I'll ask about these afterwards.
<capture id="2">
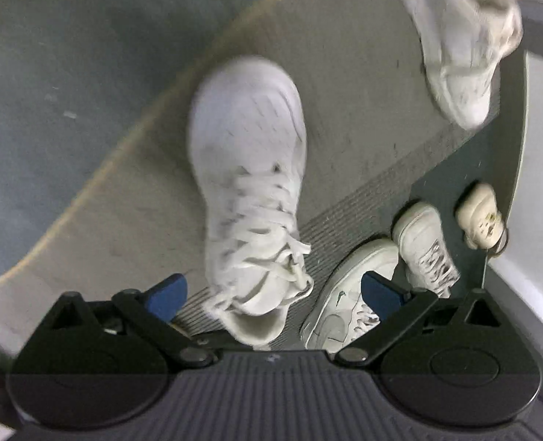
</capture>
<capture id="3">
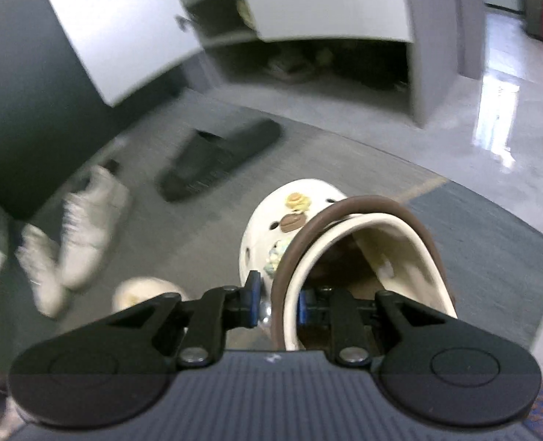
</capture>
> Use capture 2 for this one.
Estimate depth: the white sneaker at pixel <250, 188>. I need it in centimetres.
about 19.5 centimetres
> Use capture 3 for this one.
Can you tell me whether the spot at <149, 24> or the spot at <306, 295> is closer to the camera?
the spot at <306, 295>
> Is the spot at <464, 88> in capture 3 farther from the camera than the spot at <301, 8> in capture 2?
yep
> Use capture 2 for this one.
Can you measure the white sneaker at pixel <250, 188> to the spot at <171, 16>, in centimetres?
about 17.3 centimetres
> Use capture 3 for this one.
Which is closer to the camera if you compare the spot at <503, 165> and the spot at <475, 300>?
the spot at <475, 300>
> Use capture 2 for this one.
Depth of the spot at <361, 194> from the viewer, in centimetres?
about 37.3 centimetres
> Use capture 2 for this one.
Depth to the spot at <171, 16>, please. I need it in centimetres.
about 17.9 centimetres
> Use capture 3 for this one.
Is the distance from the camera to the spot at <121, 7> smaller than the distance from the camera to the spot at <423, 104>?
nope
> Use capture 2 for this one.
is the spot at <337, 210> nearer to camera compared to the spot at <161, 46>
nope
